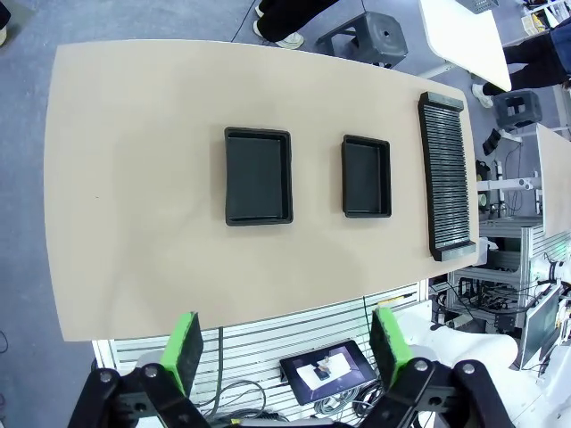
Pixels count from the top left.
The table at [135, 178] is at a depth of 55.5cm.
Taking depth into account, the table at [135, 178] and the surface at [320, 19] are 171.7cm apart.
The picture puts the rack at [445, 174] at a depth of 85.9cm.
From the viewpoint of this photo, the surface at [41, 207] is 114.6cm away.
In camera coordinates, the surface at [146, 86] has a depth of 55.5cm.
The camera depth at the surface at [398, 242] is 81.1cm.
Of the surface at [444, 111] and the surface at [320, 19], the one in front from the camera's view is the surface at [444, 111].
